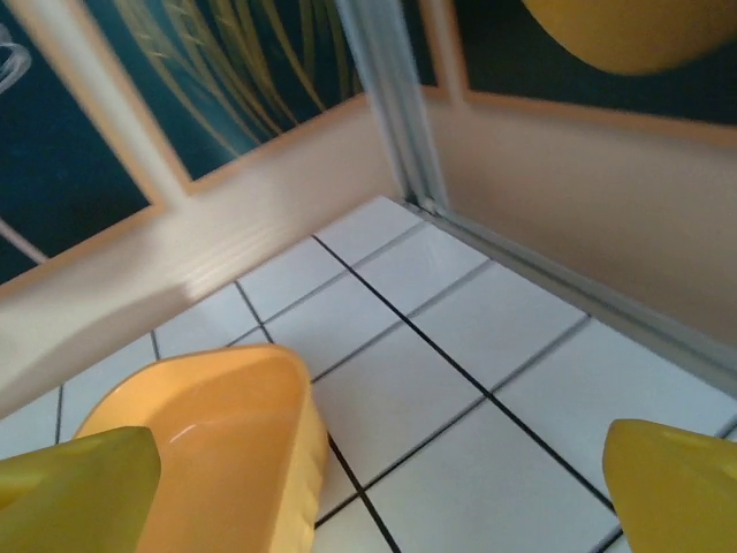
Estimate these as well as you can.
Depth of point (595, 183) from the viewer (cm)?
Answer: Roughly 33.6 cm from the viewpoint.
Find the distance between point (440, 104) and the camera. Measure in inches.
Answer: Estimated at 18.1 in.
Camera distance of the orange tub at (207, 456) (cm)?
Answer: The camera is 32.1 cm from the orange tub at (207, 456).
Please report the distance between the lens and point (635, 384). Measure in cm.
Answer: It's 26.7 cm away.
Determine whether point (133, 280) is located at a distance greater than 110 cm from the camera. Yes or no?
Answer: No.
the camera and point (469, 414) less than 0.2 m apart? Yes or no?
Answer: No.
